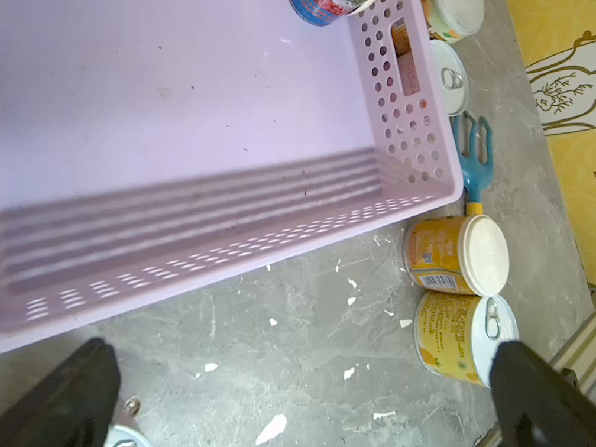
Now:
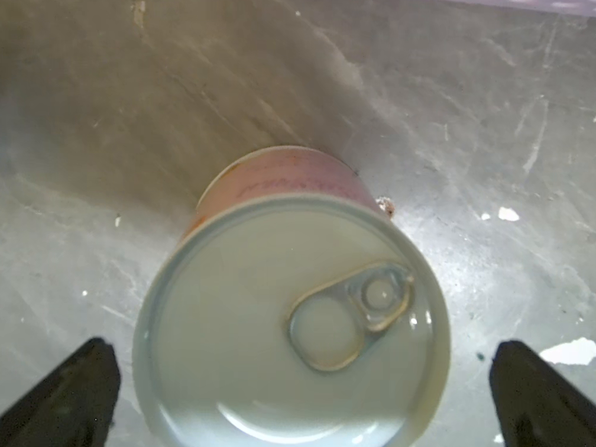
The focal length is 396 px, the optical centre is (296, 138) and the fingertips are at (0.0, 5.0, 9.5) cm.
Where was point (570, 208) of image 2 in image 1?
[242, 345]
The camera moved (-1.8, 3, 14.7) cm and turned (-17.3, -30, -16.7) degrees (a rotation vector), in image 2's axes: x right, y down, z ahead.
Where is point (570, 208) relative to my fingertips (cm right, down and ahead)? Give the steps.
In image 1: (242, 345)
Lens distortion: small
With the camera's turn undone = (242, 345) rotated by (17.3, 30, 16.7) degrees = (412, 221)
Shift in x = 412 − 570 = -158 px
Pixels from centre = 412 − 296 = 116 px
Depth = (focal length × move right − pixels from centre × move ahead) / shift = (396 × (-1.8) − 116 × 14.7) / (-158) = (-712.8 − 1705.2) / (-158) = -2418 / (-158) = 15.3 cm
Right of the camera ≈ 10.6 cm
Down from the camera ≈ 2.5 cm
Offset = (right, down, depth) − fingertips = (10.6, 2.5, 15.3) − (0.0, 5.0, 9.5) = (10.6, -2.5, 5.8) cm
Between the fingers? no
